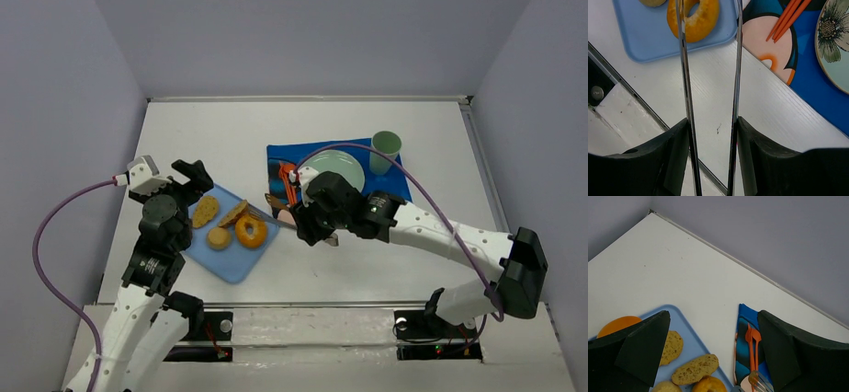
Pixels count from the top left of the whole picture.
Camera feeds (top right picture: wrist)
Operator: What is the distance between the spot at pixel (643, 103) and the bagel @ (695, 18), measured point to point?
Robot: 7.6 in
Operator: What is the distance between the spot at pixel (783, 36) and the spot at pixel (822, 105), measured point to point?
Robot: 5.3 in
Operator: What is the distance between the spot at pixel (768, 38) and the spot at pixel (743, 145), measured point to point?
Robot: 8.7 in
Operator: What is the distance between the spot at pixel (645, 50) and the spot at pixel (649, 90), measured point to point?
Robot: 3.0 in
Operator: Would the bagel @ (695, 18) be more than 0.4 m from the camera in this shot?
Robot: No
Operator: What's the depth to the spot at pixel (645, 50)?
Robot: 12.0 in
